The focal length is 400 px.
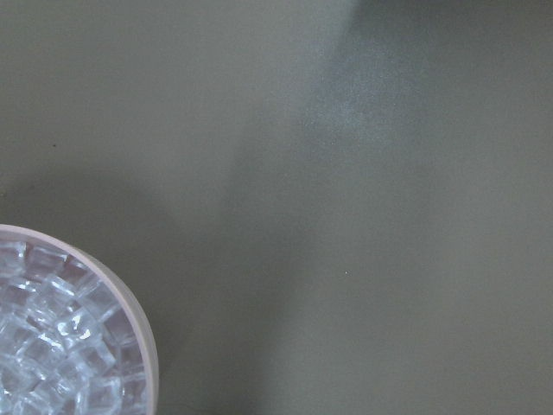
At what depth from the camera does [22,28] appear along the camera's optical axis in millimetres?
348

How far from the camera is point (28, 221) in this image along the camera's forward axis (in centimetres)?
33.1

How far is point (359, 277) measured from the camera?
1.060 feet

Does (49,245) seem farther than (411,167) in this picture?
No

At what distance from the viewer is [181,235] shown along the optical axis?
0.328 m

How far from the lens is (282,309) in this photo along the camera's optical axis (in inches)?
12.65

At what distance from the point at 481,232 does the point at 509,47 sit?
0.531 ft

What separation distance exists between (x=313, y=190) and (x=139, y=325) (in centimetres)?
16.9

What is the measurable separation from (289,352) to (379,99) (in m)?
0.221

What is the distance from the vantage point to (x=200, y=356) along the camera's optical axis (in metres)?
0.318

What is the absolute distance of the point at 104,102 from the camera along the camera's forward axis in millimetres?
340

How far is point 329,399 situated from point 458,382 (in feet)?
0.336

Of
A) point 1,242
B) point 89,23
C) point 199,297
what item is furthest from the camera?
point 89,23

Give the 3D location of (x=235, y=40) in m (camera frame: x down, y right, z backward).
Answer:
(-0.143, -0.036, -0.345)

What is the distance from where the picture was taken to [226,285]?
1.061 ft

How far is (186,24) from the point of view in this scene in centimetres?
34.7

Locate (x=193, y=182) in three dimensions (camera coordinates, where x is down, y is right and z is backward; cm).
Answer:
(-1.9, -7.0, -33.2)

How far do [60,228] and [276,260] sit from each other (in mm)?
180

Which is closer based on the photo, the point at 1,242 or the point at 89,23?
the point at 1,242

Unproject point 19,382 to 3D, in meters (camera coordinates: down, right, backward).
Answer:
(0.115, -0.169, -0.260)

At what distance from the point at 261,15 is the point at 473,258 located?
0.891 feet

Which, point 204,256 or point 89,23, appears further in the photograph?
point 89,23

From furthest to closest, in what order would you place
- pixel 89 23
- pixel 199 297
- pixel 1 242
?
pixel 89 23, pixel 199 297, pixel 1 242
